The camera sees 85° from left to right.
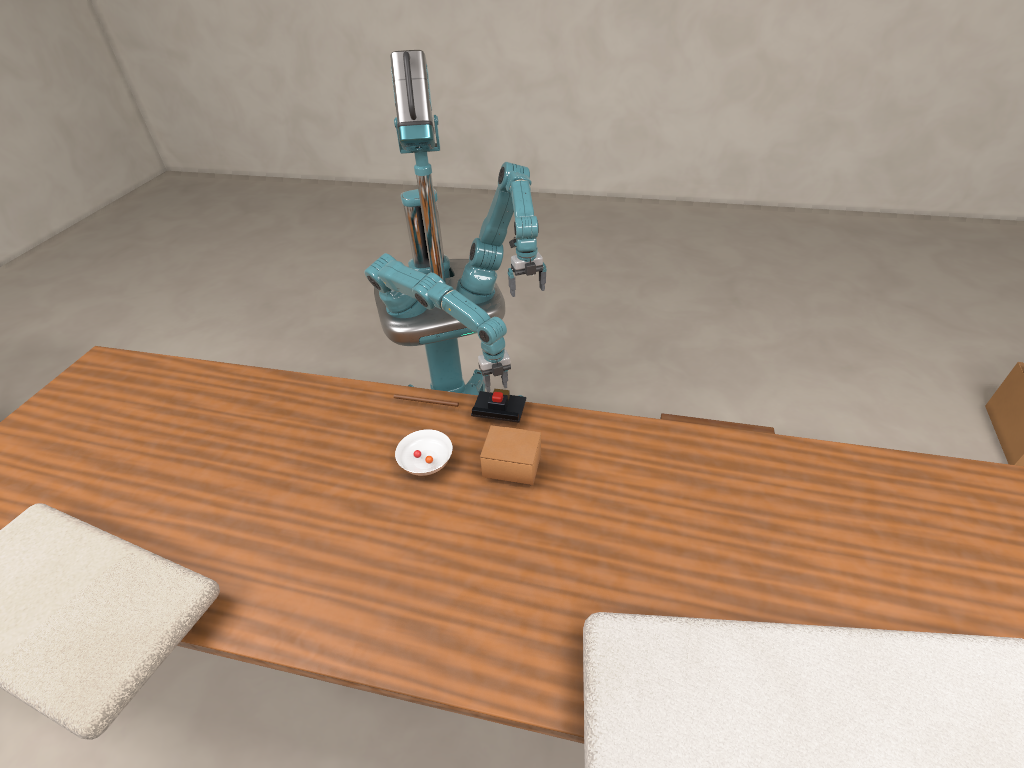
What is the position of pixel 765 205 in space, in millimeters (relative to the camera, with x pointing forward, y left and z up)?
(4803, -2183, 1537)

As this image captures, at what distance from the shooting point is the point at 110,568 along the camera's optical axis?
4.694 feet

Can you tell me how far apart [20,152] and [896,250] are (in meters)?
6.917

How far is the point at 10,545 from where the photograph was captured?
1.492m

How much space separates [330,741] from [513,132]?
4.561 meters

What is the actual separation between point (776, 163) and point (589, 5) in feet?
6.323

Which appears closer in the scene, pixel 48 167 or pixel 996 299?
pixel 996 299

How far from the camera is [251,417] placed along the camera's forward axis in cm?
196.8

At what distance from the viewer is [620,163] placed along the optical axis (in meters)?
4.837

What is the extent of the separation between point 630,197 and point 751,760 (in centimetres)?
465.9

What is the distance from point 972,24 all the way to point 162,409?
5298mm

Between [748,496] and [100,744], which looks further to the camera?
[100,744]

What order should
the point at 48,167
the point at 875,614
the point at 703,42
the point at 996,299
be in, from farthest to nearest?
the point at 48,167 > the point at 703,42 > the point at 996,299 > the point at 875,614

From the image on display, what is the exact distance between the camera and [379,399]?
6.607 feet

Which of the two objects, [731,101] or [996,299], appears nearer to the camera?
[996,299]

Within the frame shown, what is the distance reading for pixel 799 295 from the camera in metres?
3.780

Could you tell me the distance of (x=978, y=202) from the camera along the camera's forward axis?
14.529 feet

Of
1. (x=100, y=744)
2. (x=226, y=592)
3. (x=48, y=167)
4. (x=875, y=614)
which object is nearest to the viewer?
(x=875, y=614)

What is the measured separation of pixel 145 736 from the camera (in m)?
1.930

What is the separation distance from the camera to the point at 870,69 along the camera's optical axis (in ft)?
13.175

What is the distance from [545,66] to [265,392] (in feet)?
12.179

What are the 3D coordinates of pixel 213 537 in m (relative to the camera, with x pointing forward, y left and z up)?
(1.606, 0.859, -0.442)

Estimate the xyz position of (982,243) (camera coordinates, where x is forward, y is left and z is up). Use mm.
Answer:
(4206, -3548, 1059)
